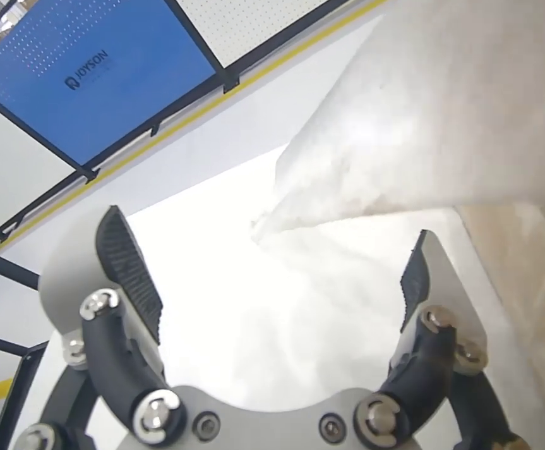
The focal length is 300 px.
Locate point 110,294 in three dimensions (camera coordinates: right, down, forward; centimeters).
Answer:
(-4.5, 1.9, 8.2)

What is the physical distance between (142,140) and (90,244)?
2.474 metres

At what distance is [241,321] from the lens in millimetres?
221

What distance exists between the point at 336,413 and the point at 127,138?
2.481 metres

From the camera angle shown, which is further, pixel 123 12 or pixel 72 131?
pixel 72 131

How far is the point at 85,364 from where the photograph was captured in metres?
0.076

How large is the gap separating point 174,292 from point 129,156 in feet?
7.478

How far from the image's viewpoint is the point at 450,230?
18.0 cm

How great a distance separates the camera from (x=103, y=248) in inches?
3.52

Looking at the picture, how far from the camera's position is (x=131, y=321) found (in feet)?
0.281

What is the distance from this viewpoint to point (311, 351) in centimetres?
18.2

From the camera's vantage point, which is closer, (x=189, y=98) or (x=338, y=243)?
(x=338, y=243)

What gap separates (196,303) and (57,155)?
2.493 meters

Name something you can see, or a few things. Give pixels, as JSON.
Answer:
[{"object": "translucent strip", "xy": [456, 90]}]

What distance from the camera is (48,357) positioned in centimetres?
32.6

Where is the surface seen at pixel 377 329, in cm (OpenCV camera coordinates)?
(5.9, 5.8, 17.0)

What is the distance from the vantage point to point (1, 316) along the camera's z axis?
1772 millimetres

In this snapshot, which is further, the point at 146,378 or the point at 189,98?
the point at 189,98
